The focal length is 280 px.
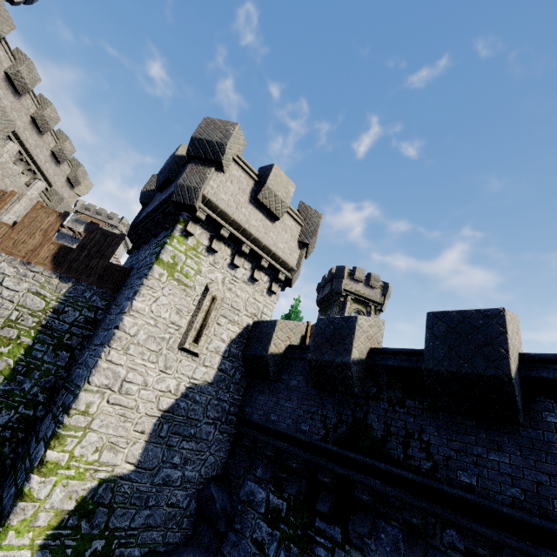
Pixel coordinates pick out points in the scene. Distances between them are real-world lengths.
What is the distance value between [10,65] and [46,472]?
75.8 ft

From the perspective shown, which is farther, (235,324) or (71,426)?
(235,324)

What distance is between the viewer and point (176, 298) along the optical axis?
28.1 ft

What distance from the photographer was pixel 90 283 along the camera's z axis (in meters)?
9.47

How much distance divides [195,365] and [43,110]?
906 inches

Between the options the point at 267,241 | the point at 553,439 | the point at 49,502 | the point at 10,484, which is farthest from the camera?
the point at 267,241

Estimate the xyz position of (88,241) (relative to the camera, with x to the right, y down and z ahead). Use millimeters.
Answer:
(-6844, -1331, 10023)

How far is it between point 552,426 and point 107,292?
11.6 meters

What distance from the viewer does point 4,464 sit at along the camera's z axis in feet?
24.0

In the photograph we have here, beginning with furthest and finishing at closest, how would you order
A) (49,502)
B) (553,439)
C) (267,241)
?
(267,241) → (49,502) → (553,439)

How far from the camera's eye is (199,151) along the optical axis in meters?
9.53

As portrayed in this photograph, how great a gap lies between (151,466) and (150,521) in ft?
4.34

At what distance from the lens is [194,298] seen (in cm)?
897

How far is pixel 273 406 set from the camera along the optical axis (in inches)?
335

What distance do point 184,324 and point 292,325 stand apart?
3613 millimetres

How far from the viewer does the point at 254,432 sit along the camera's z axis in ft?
28.3

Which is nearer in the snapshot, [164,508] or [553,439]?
[553,439]

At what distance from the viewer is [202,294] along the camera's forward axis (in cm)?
915

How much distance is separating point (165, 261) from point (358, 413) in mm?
6774

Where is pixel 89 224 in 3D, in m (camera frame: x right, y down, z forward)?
(-42.82, -12.30, 63.00)

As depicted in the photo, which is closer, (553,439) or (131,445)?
(553,439)

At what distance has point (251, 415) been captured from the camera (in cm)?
891

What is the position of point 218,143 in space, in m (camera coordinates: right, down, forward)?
(-2.06, -4.62, 9.51)
